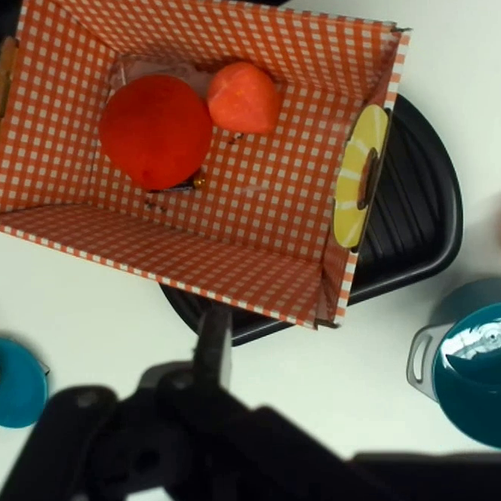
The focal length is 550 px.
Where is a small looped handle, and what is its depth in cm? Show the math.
Location: (432, 332)
Endpoints: (419, 391), (433, 326)
Size in the image = sqrt((433 - 419)**2 + (391 - 326)**2) = 66 px
Actual size ~ 5.1 cm
Depth = focal length * actual size / size in the image = 550 * 5.1 / 66 = 42.5 cm
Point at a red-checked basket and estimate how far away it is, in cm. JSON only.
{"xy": [232, 240], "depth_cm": 44.8}
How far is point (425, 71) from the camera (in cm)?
43.2
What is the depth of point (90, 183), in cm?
47.8
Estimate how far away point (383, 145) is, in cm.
31.6
